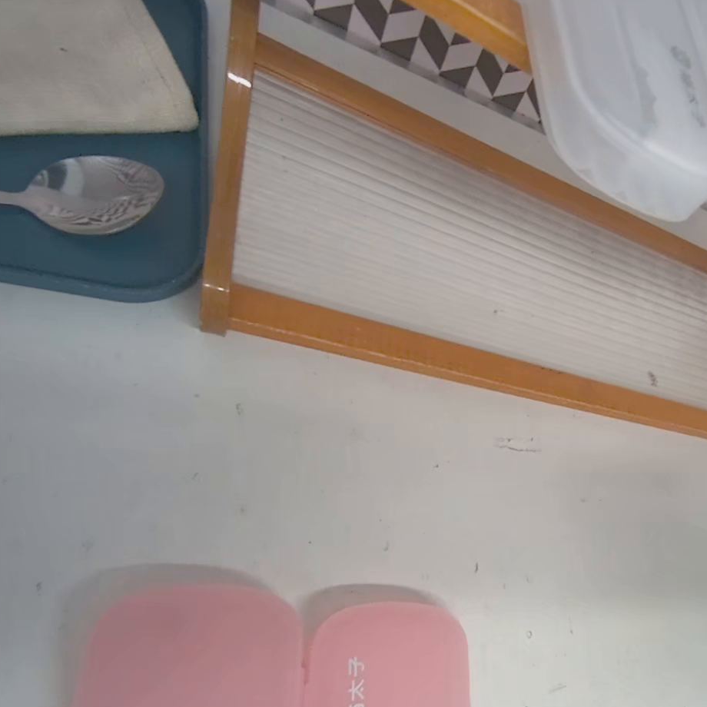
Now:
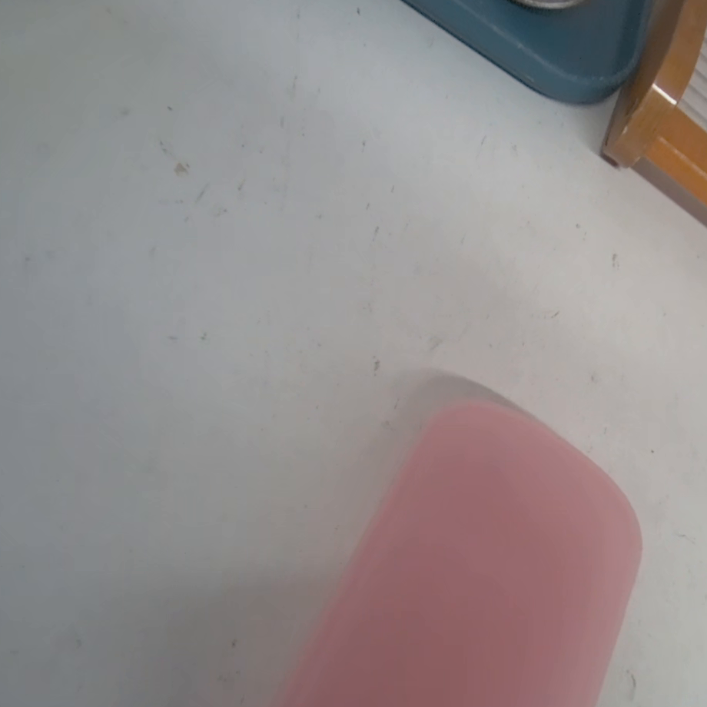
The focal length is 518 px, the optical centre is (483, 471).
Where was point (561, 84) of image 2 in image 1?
[148, 290]
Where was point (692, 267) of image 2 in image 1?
[312, 383]
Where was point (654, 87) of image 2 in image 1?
[207, 285]
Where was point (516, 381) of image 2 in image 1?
[173, 542]
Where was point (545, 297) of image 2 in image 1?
[183, 464]
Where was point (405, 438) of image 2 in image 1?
[79, 633]
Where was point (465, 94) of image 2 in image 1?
[61, 329]
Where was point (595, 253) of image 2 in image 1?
[222, 410]
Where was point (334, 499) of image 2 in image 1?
out of view
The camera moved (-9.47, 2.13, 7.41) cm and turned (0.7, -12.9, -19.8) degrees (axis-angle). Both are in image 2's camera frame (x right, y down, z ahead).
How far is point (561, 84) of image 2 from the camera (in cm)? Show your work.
In image 1: (148, 290)
Lens distortion: small, but non-square pixels can throw off triangulation
Depth by eye ~ 19.5 cm
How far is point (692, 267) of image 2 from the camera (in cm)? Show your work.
In image 1: (312, 383)
Lens distortion: small, but non-square pixels can throw off triangulation
Depth by eye ~ 21.3 cm
